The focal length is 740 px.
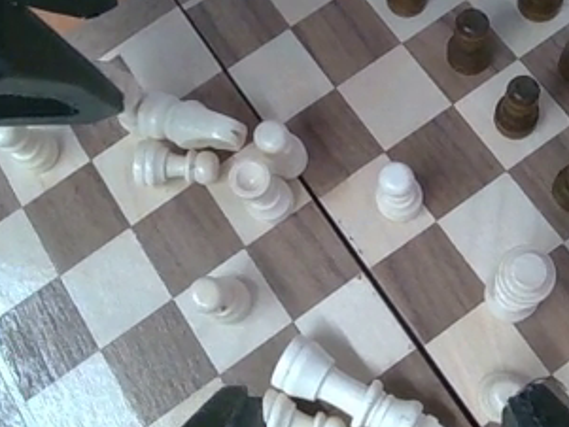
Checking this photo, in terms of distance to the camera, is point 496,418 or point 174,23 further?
point 174,23

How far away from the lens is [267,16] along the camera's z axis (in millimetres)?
279

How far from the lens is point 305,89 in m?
0.268

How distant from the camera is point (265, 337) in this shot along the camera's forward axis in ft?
0.822

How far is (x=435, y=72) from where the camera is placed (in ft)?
0.854

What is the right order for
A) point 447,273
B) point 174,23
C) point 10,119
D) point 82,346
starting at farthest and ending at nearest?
point 174,23, point 82,346, point 447,273, point 10,119

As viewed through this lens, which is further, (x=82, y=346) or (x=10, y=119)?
(x=82, y=346)

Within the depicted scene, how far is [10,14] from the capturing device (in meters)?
0.170

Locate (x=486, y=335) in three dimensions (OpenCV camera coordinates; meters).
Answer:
(0.065, 0.039, 0.235)

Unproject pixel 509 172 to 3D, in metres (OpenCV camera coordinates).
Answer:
(0.077, -0.014, 0.246)

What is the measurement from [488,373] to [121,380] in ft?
0.396

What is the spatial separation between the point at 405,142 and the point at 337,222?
0.037 meters

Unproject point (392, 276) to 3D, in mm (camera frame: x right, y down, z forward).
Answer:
(36, 21, 246)

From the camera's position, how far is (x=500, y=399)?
22.6cm

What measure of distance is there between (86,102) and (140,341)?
87 mm

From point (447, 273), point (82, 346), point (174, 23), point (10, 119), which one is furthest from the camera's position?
point (174, 23)

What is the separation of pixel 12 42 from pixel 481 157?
0.499 feet

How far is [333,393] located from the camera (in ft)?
0.750

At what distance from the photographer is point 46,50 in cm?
18.3

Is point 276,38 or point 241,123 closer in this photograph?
point 241,123

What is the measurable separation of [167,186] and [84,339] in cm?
5.9

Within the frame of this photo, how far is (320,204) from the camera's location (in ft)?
0.849

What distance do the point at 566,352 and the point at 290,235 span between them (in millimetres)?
98
